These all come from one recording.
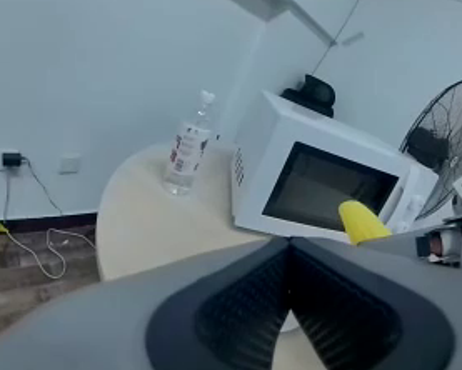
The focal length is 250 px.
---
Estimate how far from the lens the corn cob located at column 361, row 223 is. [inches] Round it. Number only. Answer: 11
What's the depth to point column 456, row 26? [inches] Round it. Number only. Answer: 41
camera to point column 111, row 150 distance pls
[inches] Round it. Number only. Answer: 47
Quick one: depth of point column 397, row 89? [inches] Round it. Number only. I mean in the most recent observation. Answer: 55
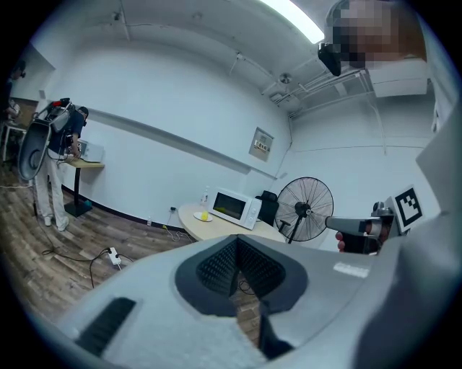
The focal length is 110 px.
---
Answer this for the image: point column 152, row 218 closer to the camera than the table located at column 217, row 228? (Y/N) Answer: N.
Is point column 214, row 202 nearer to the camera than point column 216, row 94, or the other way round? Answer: point column 214, row 202
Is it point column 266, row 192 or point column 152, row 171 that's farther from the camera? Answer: point column 266, row 192
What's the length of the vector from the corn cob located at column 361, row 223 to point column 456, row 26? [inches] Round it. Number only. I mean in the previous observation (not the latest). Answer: 75
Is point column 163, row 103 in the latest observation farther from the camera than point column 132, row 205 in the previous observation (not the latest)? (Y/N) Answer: Y.
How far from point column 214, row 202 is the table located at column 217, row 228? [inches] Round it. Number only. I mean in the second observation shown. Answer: 12
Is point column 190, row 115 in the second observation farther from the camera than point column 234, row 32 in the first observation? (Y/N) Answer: Y.
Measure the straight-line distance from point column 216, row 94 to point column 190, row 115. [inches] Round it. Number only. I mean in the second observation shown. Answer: 23
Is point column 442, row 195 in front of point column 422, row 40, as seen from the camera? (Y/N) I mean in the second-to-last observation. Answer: Y.
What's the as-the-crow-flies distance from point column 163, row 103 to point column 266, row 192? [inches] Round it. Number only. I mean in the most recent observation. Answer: 91
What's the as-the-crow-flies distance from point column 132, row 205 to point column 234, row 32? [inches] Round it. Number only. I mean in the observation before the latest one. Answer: 44
